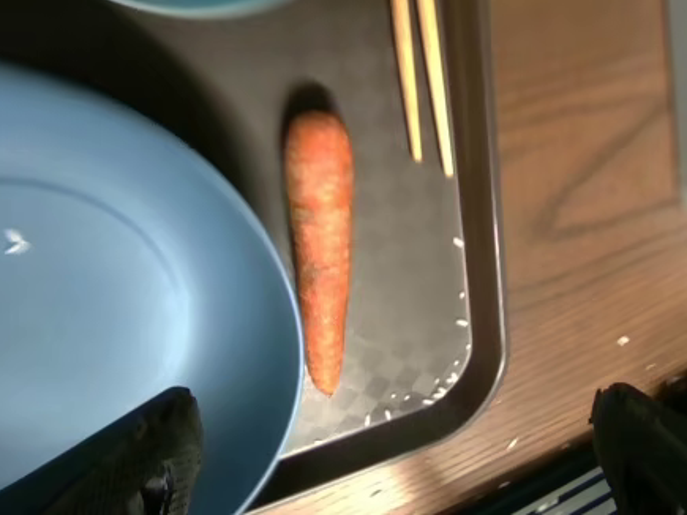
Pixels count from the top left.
[request] Hit the plate at (43, 294) sideways toward the farthest side edge of the frame. Which way is that, right or left?
[reply] Right
[request] Tearing strips off a print of this image starting at its top, which of the chopsticks at (431, 45) or the carrot at (319, 247) is torn away first?
[reply] The chopsticks
[request] If the camera were centred on the carrot at (319, 247) and should pan to centre the chopsticks at (431, 45), which pan direction would be an error, left or right?
[reply] Left
